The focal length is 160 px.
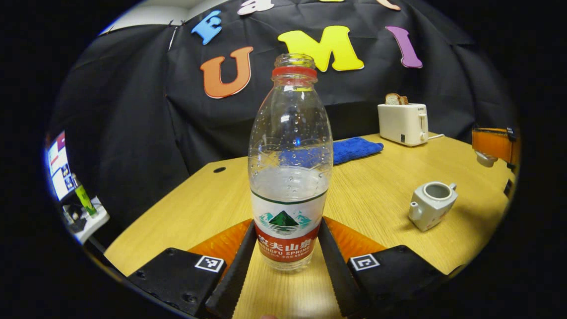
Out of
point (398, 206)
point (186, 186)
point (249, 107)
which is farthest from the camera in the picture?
point (249, 107)

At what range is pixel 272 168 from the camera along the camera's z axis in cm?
9.0

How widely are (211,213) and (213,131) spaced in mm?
489

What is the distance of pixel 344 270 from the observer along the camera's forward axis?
6.0 cm

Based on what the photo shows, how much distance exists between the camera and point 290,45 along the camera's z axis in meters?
0.476

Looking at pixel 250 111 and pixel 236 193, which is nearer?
pixel 236 193

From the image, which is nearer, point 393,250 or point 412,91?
point 393,250

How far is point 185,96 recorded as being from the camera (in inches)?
24.31

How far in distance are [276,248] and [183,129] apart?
81.0 centimetres

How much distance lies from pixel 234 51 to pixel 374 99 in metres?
0.650

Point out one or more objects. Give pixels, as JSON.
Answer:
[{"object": "monitor", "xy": [57, 165]}, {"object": "clear water bottle", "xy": [290, 173]}, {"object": "small white teapot", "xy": [431, 205]}, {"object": "white lid", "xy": [483, 159]}]

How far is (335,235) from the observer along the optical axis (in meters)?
0.102

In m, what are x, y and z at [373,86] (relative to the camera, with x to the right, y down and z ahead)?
(0.375, -0.349, 0.519)

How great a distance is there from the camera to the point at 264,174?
92mm

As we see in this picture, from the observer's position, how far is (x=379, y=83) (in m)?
0.511

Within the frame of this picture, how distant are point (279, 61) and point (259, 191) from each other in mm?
96

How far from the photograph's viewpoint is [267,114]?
3.50 inches

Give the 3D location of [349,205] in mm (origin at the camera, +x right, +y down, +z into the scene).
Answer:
(110, 88, 238)
